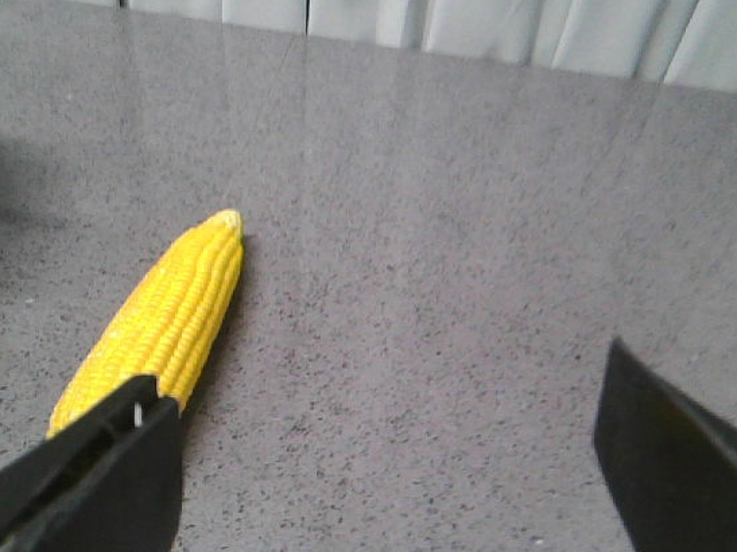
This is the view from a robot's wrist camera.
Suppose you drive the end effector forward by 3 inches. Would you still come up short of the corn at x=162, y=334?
Yes
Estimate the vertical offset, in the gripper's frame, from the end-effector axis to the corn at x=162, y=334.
Down: 3.3 inches
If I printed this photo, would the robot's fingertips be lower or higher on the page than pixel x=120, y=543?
Higher
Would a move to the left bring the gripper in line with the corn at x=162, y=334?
Yes
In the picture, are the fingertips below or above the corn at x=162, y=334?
Below
